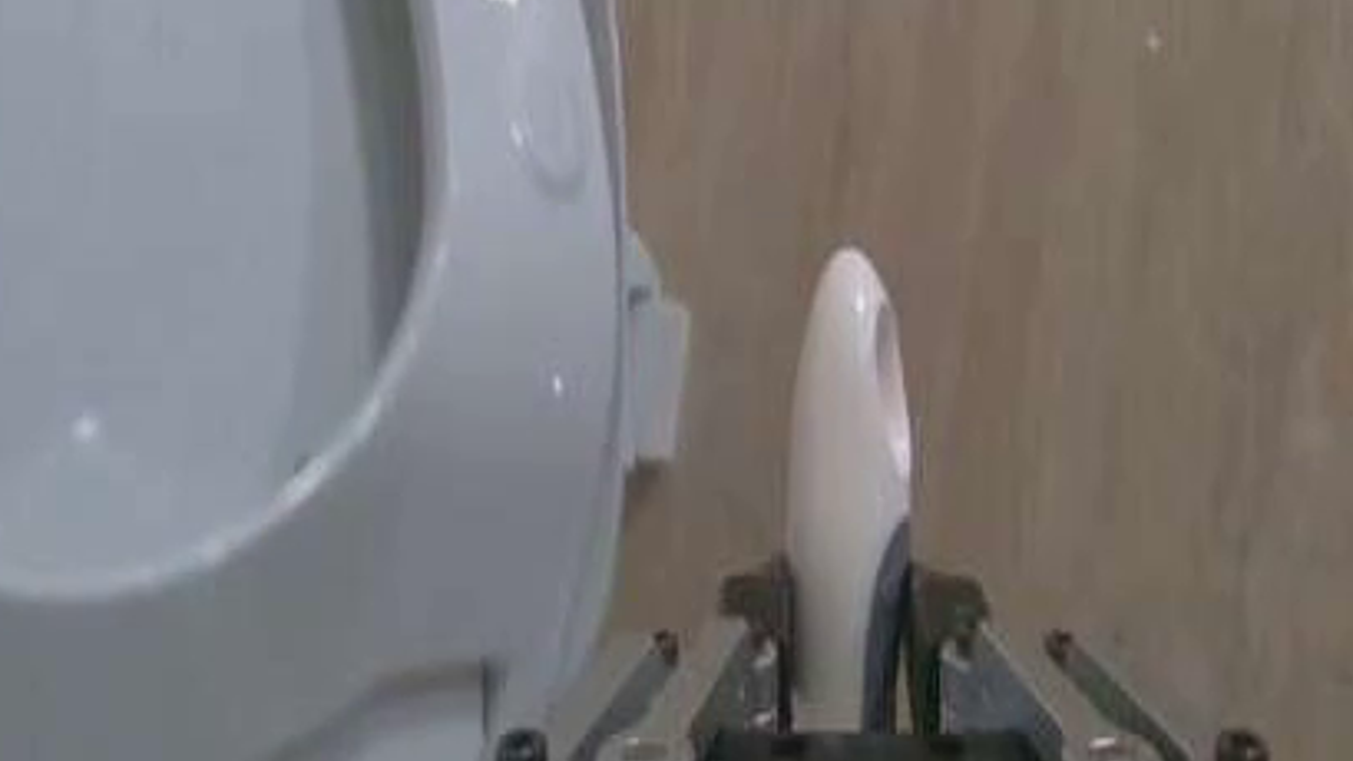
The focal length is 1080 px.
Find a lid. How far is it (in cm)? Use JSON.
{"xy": [521, 24], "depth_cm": 42.5}
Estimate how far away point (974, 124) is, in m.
0.702
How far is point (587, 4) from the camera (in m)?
0.462
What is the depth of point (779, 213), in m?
0.787
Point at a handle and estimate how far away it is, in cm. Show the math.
Pixel: (841, 431)
Endpoints: (787, 488), (909, 492)
Apparent size = √((909 − 787)² + (492 − 488)²) = 122 px
True size ≈ 2.3 cm
Depth = focal length × true size / apparent size = 1080 × 2.3 / 122 = 20.4 cm
